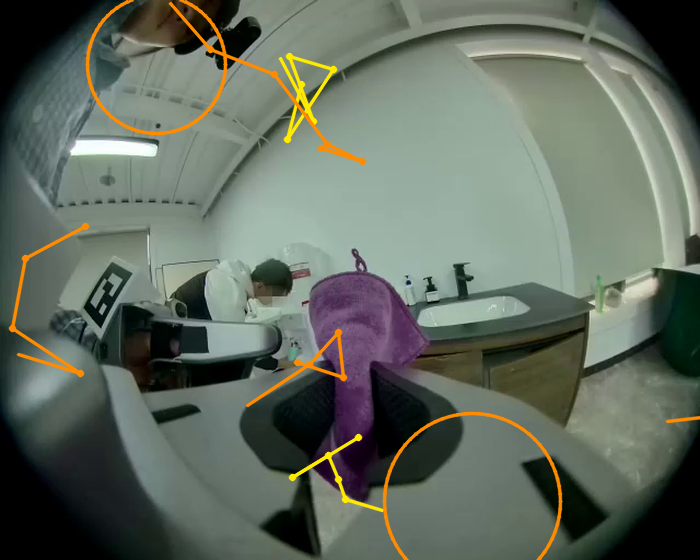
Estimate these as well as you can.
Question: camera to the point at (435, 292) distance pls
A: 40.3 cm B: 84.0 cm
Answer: B

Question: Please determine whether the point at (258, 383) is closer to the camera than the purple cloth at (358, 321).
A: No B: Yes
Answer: B

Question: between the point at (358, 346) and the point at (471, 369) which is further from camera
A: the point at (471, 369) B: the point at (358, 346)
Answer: A

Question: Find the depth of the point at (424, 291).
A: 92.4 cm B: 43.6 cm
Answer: A

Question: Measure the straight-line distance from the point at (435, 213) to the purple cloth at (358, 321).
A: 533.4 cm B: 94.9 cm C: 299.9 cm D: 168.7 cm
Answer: B

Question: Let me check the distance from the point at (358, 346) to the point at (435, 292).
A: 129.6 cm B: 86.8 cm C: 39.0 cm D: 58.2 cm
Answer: B

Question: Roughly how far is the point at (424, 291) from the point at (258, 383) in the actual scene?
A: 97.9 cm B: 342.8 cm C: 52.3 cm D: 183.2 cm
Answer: A

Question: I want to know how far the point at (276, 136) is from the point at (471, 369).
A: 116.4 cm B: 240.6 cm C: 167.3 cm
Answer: B

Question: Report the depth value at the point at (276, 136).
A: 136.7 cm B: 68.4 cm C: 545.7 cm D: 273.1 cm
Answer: A

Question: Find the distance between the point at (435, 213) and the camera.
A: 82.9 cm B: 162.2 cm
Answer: A

